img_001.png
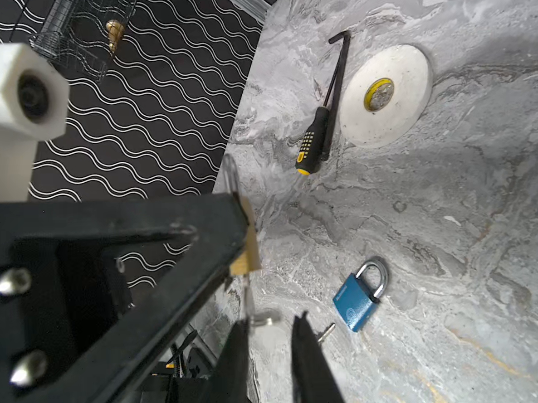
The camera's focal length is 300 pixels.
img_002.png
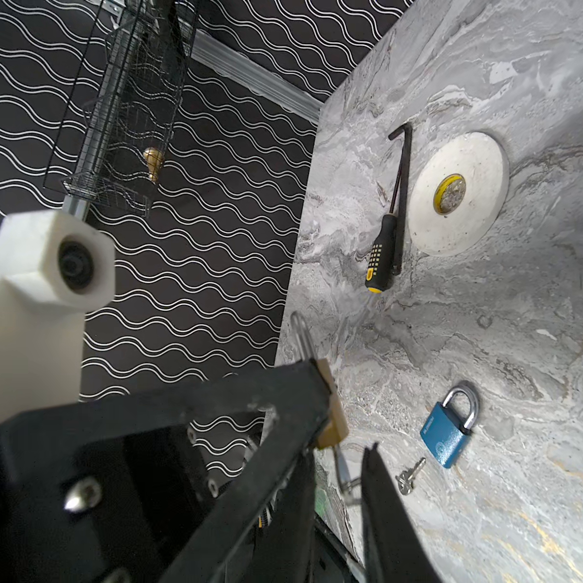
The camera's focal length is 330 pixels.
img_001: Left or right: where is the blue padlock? right
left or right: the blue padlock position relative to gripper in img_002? right
